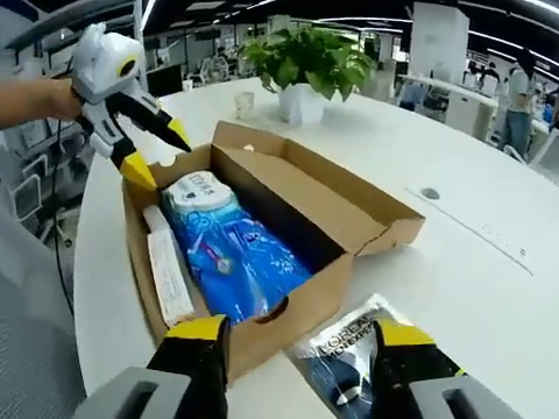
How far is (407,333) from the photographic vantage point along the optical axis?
0.08m

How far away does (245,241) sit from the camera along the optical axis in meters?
0.25

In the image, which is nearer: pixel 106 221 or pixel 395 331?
pixel 395 331

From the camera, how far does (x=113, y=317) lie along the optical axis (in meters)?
0.22

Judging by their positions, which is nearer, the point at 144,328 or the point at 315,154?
the point at 144,328

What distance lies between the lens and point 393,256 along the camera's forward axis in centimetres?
28.9

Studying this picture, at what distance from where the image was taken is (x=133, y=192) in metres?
0.32

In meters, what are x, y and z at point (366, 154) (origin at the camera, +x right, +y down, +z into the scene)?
(0.198, -0.127, 0.530)

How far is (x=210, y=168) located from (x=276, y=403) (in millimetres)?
341

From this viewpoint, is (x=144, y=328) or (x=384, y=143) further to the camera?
(x=384, y=143)

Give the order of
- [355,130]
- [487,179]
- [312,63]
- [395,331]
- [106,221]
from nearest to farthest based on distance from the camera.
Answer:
[395,331], [106,221], [487,179], [312,63], [355,130]

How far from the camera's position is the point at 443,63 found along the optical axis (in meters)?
3.62

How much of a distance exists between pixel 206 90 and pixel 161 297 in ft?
4.84

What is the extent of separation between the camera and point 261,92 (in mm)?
1153

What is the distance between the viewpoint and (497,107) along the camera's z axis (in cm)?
180.3

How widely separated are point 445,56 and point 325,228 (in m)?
5.67

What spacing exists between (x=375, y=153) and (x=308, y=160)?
0.22 metres

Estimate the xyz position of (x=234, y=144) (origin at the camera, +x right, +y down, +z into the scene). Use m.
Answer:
(-0.076, -0.108, 0.400)

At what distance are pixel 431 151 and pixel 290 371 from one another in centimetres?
61.8

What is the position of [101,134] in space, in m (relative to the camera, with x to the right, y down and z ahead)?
(-0.187, -0.076, 0.198)

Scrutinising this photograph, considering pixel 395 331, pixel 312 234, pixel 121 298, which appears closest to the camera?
pixel 395 331

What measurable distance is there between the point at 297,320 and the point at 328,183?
25.3cm

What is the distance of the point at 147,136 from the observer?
0.71 metres
